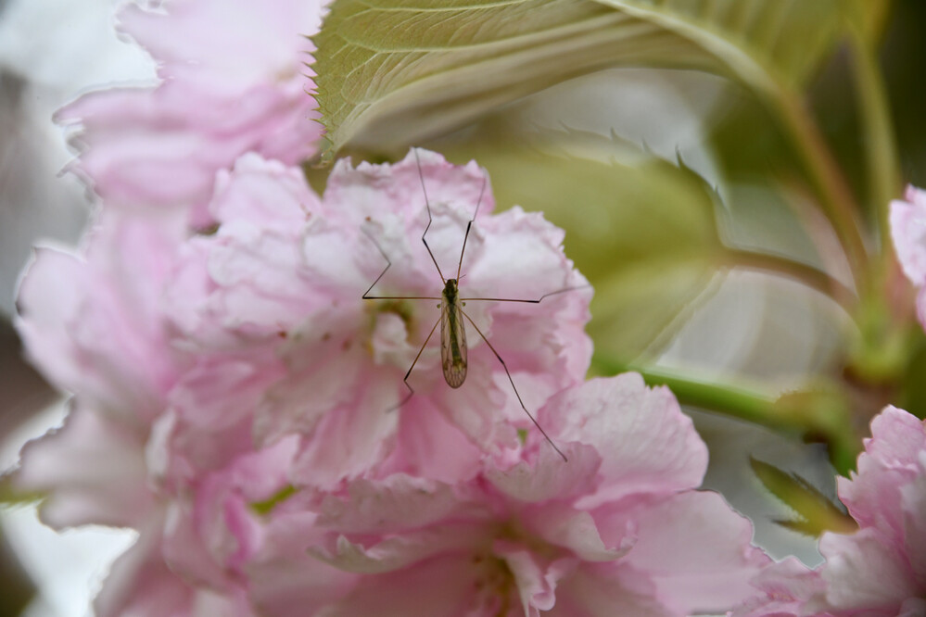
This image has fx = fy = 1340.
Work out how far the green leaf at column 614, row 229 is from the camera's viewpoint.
That's 20.5 cm.
